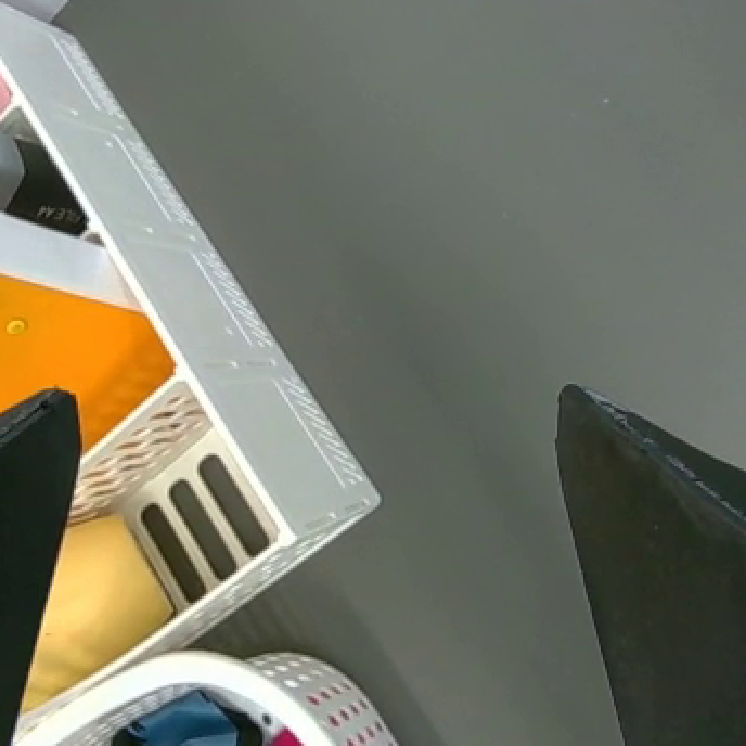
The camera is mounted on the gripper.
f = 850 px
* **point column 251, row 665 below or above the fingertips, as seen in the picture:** below
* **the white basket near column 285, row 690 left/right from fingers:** 1 cm to the left
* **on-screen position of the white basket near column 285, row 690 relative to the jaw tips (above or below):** below
